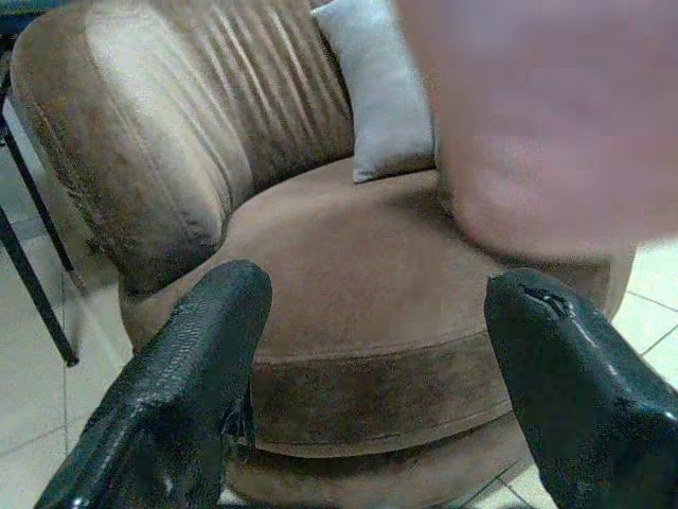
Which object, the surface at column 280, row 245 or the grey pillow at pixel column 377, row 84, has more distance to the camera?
grey pillow at pixel column 377, row 84

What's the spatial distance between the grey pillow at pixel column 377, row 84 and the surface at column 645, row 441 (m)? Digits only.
0.642

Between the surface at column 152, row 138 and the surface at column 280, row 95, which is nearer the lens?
surface at column 152, row 138

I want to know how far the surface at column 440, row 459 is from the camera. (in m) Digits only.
0.496

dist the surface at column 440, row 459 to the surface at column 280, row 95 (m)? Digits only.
0.616

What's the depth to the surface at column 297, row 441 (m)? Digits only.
0.449

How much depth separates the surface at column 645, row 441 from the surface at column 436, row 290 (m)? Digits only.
0.356

